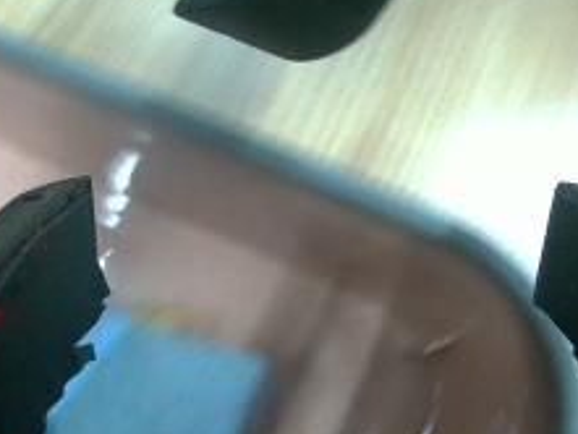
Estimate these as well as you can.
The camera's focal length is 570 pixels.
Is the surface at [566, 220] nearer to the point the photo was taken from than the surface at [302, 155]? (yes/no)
yes
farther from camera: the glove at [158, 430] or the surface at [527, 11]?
I'd go with the surface at [527, 11].
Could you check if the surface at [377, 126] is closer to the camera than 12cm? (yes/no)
no
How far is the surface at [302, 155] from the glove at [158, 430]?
roughly 10.9cm
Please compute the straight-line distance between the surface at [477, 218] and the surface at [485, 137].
Around 3.3cm, point to point.
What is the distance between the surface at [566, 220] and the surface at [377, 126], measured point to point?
About 13.3cm apart.
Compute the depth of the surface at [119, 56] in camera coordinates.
It's about 22.6cm away.
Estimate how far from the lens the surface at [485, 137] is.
Its depth is about 22.0cm.
